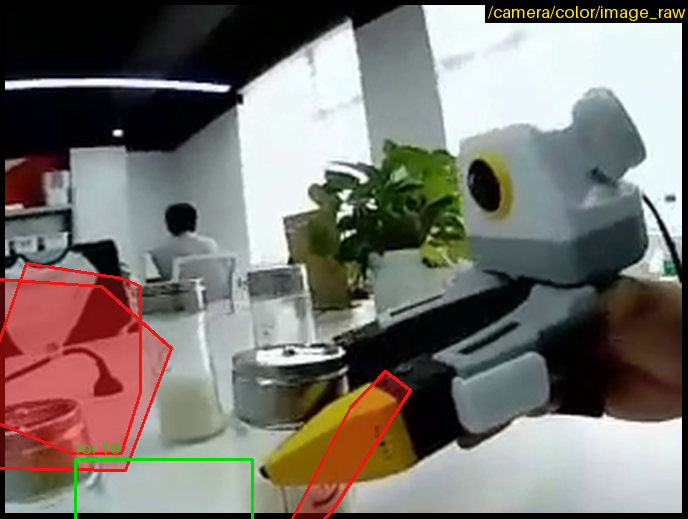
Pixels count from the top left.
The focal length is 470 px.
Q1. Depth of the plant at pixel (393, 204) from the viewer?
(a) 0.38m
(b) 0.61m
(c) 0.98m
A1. c

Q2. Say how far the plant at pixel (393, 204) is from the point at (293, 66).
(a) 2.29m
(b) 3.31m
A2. b

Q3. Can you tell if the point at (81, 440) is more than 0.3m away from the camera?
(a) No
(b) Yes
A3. a

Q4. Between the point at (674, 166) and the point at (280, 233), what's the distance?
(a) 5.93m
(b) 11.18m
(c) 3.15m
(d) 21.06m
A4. c

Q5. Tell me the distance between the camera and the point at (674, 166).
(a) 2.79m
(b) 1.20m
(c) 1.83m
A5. c

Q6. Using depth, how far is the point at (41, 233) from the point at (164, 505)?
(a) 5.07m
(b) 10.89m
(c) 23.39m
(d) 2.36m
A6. a

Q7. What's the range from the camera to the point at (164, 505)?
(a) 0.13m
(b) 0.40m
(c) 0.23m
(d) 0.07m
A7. c

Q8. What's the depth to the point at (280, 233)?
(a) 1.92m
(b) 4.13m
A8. b

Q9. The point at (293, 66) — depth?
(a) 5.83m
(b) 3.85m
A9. b

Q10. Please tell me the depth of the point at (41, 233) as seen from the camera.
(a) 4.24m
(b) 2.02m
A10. a

